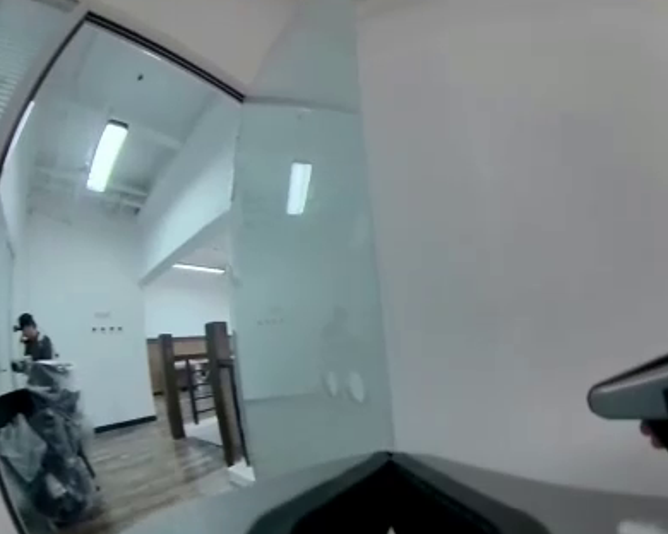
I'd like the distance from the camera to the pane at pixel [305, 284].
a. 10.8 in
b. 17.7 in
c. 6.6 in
b
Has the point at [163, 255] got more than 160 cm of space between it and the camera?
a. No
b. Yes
b
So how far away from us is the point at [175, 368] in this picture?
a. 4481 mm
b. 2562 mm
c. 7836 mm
b
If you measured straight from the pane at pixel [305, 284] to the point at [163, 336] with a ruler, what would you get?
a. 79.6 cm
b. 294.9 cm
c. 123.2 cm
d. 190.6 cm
b
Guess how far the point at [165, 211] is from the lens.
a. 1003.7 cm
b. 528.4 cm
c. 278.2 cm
c
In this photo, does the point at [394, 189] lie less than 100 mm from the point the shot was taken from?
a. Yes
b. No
b
